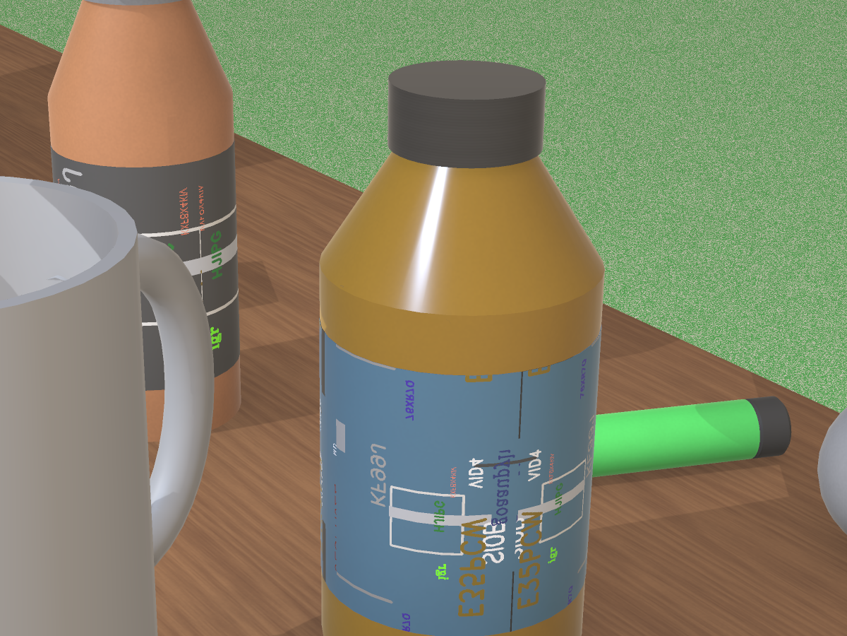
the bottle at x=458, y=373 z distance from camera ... 12.2 inches
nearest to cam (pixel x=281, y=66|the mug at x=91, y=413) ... the mug at x=91, y=413
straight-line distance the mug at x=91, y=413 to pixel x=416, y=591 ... 3.7 inches
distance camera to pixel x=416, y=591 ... 13.0 inches
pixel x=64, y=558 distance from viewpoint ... 10.4 inches
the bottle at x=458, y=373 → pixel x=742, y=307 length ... 92.1 inches
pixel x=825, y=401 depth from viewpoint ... 89.9 inches
